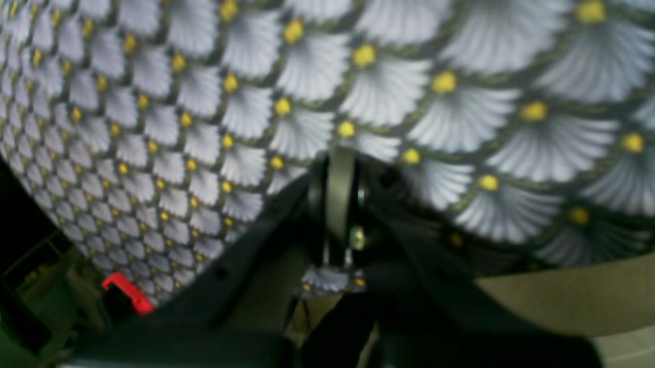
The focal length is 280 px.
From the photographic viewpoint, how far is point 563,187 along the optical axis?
8.6 cm

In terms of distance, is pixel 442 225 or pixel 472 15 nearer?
pixel 472 15

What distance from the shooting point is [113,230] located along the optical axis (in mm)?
233

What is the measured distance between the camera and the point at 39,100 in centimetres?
17.6

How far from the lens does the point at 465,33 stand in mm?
77

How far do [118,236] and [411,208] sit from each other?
250mm

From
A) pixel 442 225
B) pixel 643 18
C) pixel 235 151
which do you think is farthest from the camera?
pixel 235 151

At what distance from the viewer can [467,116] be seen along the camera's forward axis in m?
0.087

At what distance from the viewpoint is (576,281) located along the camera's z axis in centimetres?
9.9

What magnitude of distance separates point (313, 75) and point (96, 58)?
0.120 meters

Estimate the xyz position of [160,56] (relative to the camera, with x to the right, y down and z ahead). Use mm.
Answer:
(-76, -58, 122)

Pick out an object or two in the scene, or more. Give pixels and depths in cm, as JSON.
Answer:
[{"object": "patterned table cloth", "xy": [205, 102], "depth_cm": 12.5}]

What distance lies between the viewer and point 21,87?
17.7cm

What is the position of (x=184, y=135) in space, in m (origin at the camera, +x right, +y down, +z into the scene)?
(-0.076, -0.026, 0.142)

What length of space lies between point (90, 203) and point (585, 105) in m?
0.303

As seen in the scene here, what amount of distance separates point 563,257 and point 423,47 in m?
0.086

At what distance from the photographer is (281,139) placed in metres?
0.118

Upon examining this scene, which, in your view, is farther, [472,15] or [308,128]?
[308,128]
